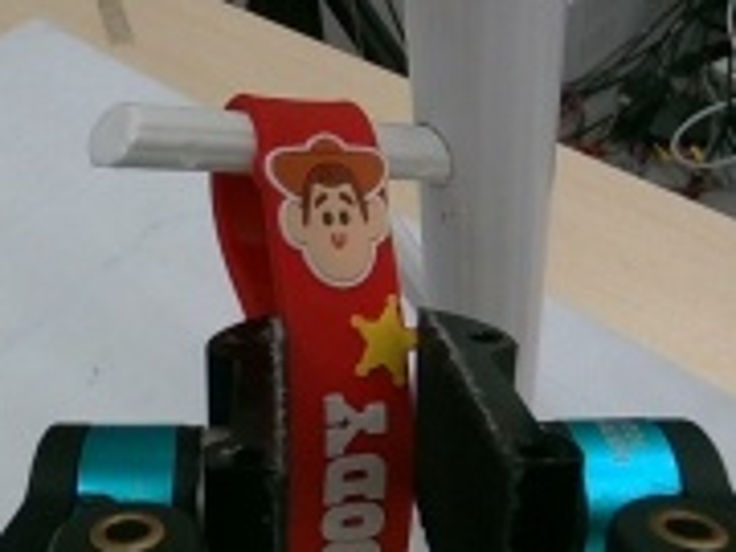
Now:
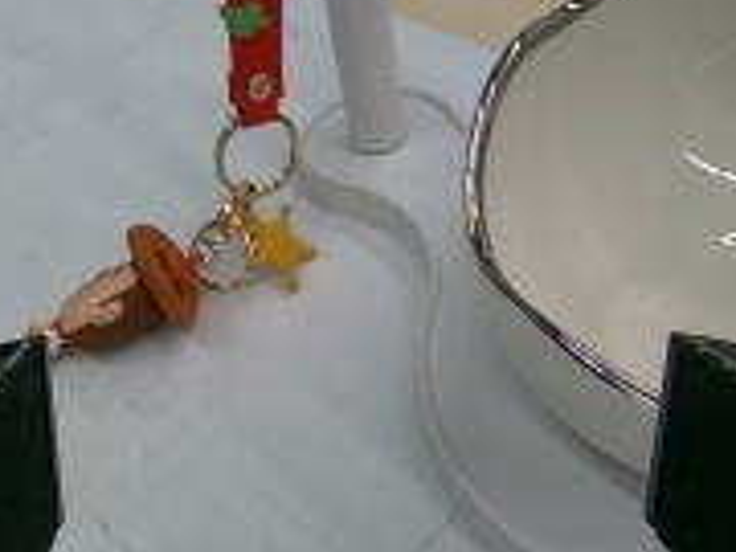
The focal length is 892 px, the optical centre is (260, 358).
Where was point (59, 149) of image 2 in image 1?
[17, 445]
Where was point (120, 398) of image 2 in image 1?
out of view
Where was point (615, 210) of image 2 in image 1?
out of view
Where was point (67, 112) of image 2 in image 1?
[27, 374]
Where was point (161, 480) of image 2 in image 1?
out of view
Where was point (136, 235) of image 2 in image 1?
out of view
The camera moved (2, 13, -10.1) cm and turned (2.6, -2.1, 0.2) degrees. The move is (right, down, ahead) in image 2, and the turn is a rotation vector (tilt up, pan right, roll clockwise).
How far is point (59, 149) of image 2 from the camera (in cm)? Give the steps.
In image 1: (17, 445)
Lens distortion: small
With the camera's turn undone = (17, 445) rotated by (-2.6, 2.1, -0.2) degrees = (51, 486)
Disparity in y = 486 - 149 = 337 px
Pixels from centre = 486 - 358 = 128 px
Depth = (focal length · move down - pixels from centre · move ahead) / disparity = (892 · 13 - 128 · (-10.1)) / 337 = (11596 - (-1292.8)) / 337 = 12888.8 / 337 = 38.2 cm
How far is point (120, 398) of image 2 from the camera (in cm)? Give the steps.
In image 1: out of view, so can't triangulate
Estimated depth ≈ 27.9 cm
